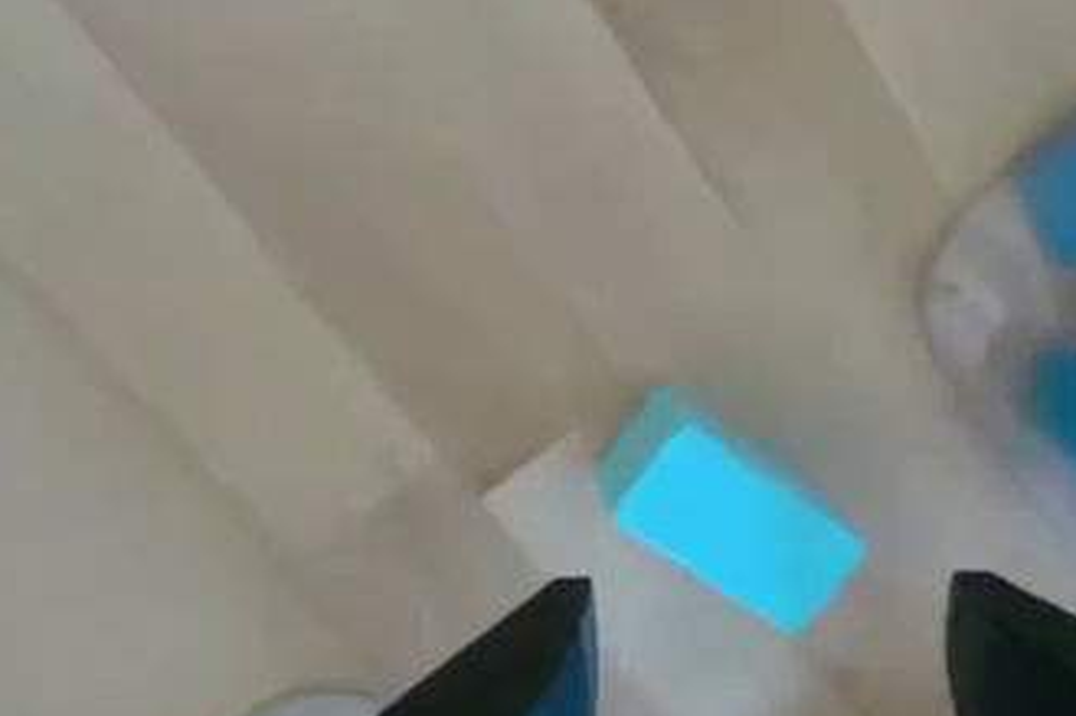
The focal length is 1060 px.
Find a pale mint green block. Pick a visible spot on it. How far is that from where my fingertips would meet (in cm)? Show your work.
Where the fingertips would meet: at (772, 633), depth ≈ 10.9 cm
Pale mint green block: at (734, 528), depth ≈ 25.4 cm
Ahead = object depth - fingertip depth = 25.4 - 10.9 = 14.5 cm
Right of the fingertips ≈ 0.5 cm
Down from the fingertips ≈ -0.1 cm
Distance = √(ahead² + right² + down²) = √(14.5² + 0.5² + (-0.1)²) = 14.5 cm
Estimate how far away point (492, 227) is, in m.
0.245
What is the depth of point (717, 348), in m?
0.265
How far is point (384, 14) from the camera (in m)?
0.226
